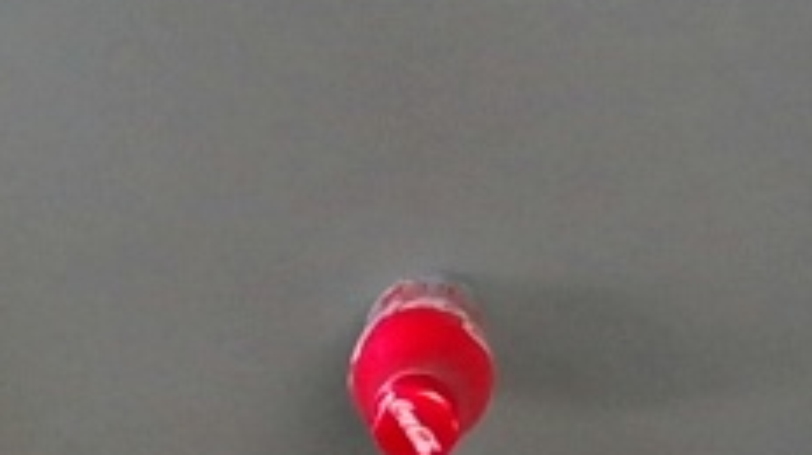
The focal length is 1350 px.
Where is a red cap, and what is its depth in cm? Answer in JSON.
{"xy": [414, 421], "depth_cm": 45.4}
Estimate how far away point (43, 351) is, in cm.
59.3
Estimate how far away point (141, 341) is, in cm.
59.2
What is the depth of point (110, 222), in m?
0.585
